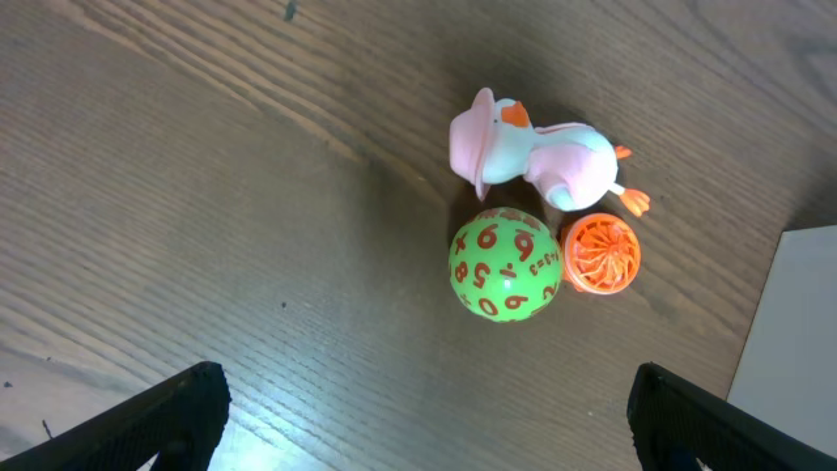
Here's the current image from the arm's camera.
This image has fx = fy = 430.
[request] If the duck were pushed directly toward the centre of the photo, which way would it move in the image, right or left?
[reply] Left
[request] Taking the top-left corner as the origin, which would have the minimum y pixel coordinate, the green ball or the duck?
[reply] The duck
